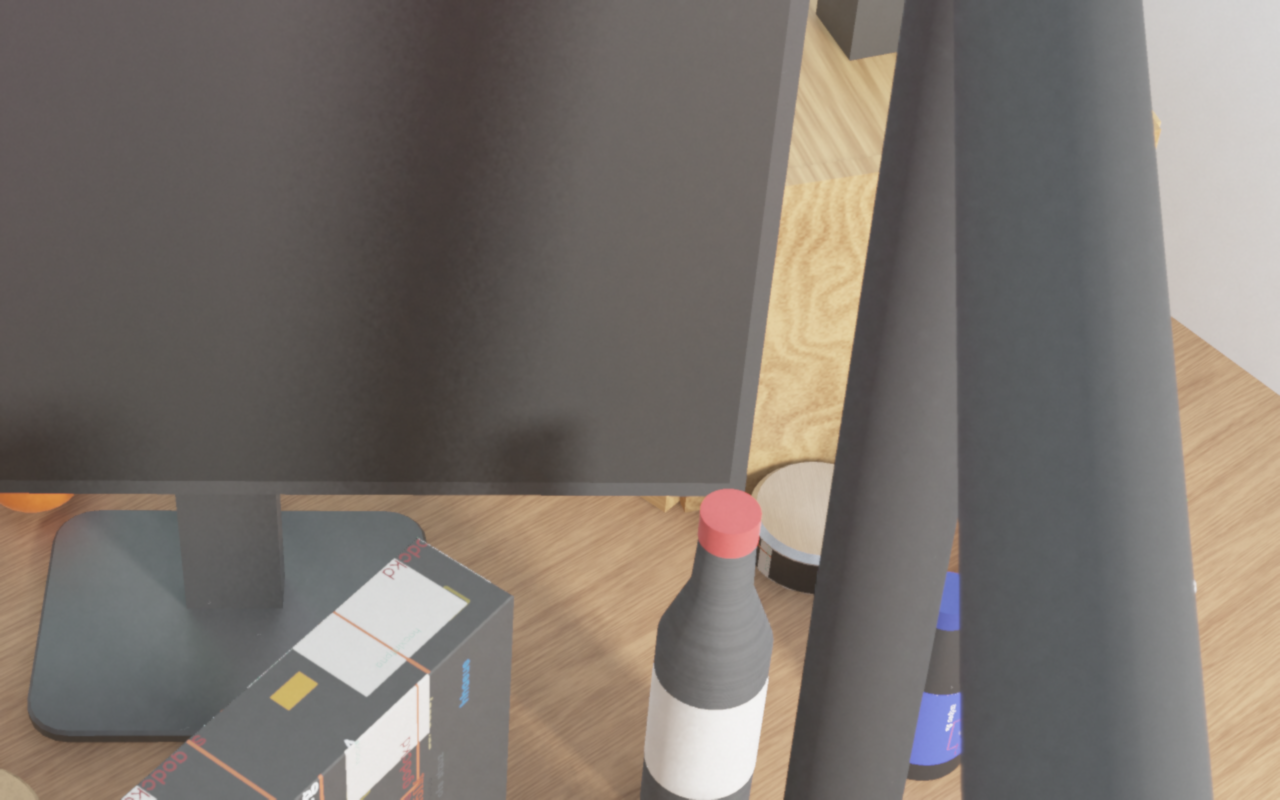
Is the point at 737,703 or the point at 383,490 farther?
the point at 383,490

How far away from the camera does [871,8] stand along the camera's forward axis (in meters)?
1.399

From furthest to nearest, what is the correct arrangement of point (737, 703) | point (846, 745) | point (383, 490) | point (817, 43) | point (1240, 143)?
point (1240, 143)
point (817, 43)
point (383, 490)
point (737, 703)
point (846, 745)

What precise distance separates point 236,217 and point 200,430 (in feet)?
0.491

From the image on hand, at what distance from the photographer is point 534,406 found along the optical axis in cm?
129.3

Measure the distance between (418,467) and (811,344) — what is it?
25.5 cm

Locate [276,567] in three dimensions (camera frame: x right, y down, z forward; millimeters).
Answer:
(-207, 95, 1384)

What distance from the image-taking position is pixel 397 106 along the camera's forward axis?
1.150 metres

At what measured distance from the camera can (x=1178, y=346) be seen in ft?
5.369

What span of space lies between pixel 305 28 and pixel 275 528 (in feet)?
1.144

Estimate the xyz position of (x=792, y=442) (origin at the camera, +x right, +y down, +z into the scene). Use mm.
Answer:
(93, 26, 1483)

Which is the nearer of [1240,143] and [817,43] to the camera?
[817,43]

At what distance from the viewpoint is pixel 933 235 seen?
0.890m

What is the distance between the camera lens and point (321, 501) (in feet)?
4.873

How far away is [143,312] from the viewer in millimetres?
1231

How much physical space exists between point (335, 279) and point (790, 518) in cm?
35.8

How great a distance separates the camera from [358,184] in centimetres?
118.1
